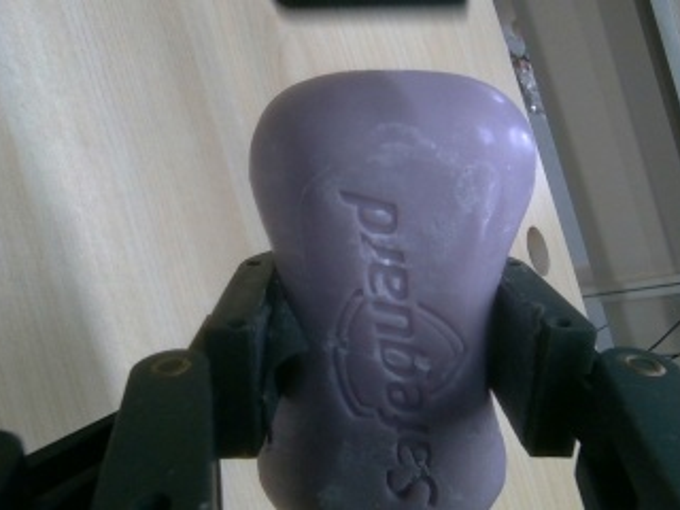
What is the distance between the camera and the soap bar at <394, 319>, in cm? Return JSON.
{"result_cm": 7.5}
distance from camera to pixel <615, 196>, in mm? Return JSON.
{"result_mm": 925}
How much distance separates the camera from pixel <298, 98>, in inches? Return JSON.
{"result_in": 2.8}
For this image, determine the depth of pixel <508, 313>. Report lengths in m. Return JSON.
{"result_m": 0.080}
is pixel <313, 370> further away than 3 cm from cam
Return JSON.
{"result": true}
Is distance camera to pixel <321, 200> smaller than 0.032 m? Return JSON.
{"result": false}
